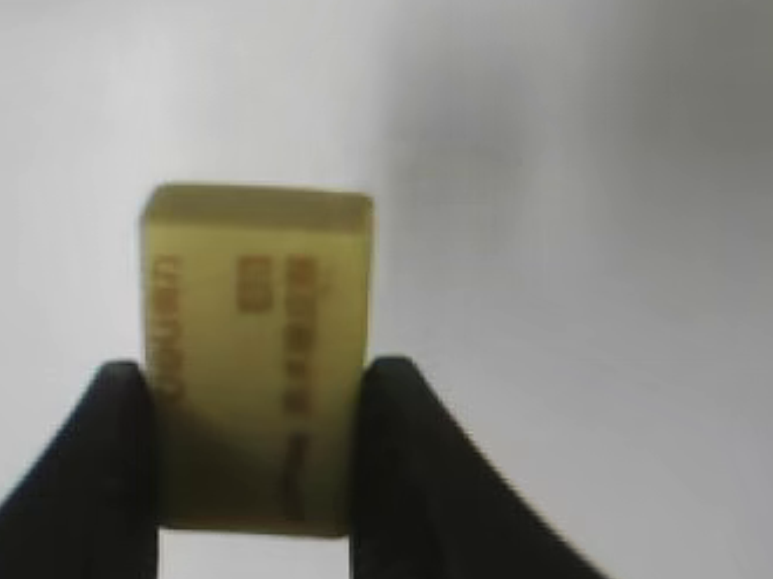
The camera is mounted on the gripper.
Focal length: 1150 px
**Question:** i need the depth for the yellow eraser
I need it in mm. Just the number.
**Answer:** 108

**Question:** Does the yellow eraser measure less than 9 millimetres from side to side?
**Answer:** no

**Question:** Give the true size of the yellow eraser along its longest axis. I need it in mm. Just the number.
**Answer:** 37

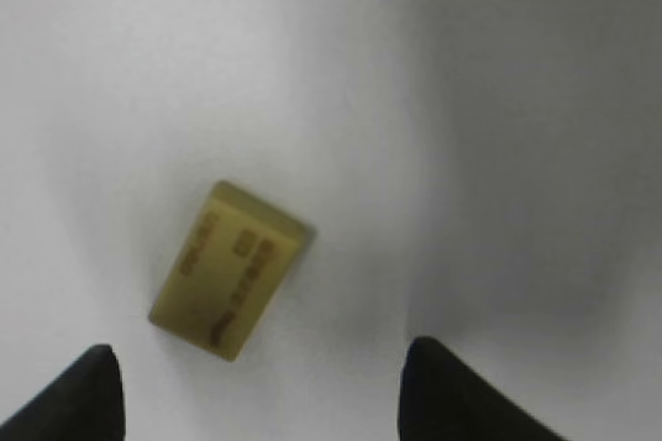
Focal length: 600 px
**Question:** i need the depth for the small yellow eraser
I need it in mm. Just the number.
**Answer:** 118

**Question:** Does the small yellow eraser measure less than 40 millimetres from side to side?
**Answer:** yes

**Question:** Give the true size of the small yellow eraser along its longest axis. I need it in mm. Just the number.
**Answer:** 33

